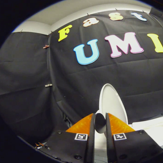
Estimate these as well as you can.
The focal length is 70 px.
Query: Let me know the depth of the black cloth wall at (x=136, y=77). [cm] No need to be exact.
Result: 56
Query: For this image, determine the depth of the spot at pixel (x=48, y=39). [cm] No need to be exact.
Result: 116
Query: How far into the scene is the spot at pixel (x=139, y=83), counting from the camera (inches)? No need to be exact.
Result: 22
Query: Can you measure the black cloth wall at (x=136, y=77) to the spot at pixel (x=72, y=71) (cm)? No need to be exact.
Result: 72
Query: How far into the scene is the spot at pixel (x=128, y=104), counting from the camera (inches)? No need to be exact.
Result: 25
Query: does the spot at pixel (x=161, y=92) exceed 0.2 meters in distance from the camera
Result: Yes
